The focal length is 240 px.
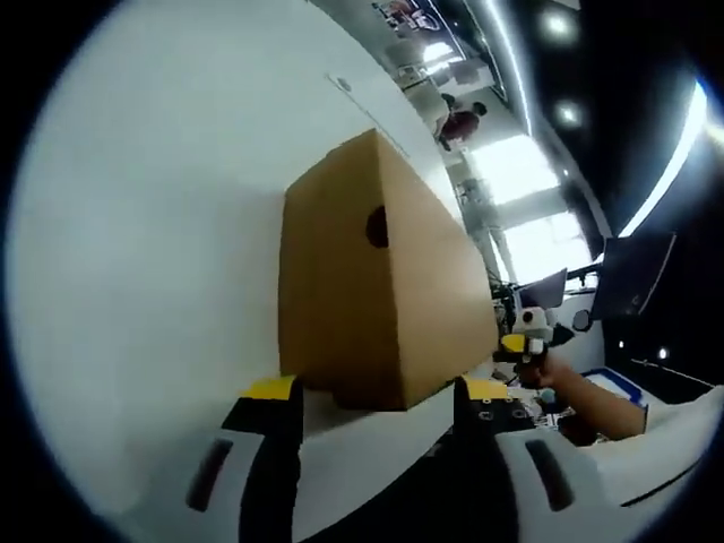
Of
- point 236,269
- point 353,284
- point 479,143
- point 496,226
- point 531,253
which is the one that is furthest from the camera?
point 479,143

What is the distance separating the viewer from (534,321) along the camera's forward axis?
0.364 metres

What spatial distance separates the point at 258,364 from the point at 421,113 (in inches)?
125.37

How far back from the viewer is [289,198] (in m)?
0.173

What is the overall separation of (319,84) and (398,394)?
15.85 inches

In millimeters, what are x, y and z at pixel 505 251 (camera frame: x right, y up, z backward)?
(2457, 454, -4017)

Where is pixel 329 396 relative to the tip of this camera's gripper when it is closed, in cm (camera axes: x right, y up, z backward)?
(-3.2, -4.3, -4.3)

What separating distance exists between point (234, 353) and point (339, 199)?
110 millimetres

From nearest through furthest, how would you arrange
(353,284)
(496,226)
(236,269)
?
(353,284) → (236,269) → (496,226)

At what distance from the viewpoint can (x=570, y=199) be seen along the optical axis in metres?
3.312

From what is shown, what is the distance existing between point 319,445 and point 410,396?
0.361ft

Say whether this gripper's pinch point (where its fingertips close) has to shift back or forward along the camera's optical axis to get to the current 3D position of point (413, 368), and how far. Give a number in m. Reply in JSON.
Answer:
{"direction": "back", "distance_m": 0.029}

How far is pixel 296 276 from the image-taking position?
14.3cm

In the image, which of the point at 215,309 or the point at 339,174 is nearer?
the point at 215,309

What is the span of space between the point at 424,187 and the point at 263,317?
15.3 centimetres

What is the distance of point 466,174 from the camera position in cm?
423.6

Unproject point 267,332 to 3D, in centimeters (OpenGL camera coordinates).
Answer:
(-7.0, -3.7, -14.3)

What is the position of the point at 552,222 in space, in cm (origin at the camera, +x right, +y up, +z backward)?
(340.3, 102.3, -356.2)

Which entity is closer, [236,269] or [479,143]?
[236,269]

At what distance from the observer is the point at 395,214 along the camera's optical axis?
0.118 metres

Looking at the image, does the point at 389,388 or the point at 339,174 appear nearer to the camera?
the point at 389,388

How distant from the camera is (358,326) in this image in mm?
105

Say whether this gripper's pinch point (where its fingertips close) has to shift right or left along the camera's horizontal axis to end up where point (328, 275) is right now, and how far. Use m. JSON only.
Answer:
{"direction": "left", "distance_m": 0.021}

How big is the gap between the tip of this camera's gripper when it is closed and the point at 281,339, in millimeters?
62

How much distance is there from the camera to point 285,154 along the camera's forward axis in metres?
0.193

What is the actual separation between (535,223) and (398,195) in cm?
484.4

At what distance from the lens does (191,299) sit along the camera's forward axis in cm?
10.5
